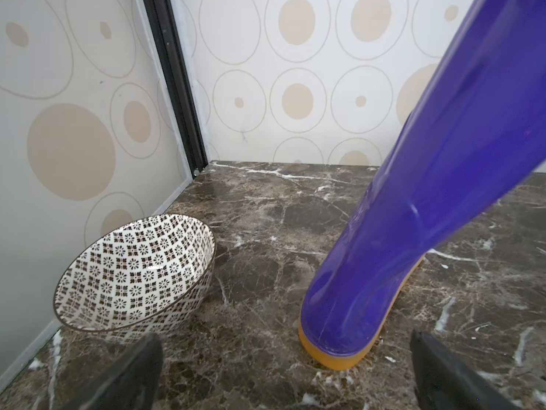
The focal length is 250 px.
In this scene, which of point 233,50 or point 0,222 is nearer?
point 0,222

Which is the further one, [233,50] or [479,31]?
[233,50]

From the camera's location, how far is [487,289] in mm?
224

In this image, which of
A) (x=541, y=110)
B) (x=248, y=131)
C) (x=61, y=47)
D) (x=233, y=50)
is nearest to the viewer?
(x=541, y=110)

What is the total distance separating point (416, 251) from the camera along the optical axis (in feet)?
0.310

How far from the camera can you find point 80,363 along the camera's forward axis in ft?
0.674

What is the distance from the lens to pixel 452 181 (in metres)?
0.076

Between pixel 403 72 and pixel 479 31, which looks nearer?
pixel 479 31

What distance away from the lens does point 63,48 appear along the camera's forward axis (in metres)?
0.287

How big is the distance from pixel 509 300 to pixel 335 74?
0.367 meters

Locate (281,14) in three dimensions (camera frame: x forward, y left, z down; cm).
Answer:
(38.6, -1.4, -27.8)

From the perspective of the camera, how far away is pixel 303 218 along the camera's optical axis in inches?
13.06

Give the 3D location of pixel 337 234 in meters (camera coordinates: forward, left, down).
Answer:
(0.299, -0.079, 0.034)

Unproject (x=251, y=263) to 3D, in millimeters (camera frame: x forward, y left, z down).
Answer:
(276, 23, 61)

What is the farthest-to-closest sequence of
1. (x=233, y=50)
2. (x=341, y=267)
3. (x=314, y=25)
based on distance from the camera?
(x=233, y=50) → (x=314, y=25) → (x=341, y=267)

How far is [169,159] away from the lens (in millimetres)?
475

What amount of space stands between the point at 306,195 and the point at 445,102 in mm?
303

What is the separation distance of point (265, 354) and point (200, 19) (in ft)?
1.528

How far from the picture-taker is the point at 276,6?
382mm

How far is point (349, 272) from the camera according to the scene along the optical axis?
0.121 meters

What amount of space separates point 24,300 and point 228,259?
0.201 meters

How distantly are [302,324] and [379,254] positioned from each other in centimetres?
9.7

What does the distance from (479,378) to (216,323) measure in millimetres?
197
